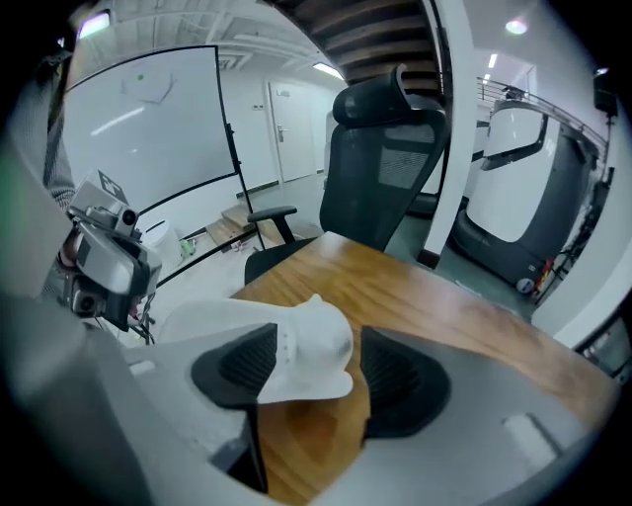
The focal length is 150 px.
farther-by the spot at (258, 162) vs the spot at (420, 306): 199 cm
farther-by the spot at (234, 190) vs the spot at (226, 276): 63 cm
farther-by the spot at (267, 204) vs the spot at (195, 176): 125 cm
depth at the spot at (331, 268): 23 cm
spatial distance the spot at (234, 190) to the spot at (258, 162): 61 cm
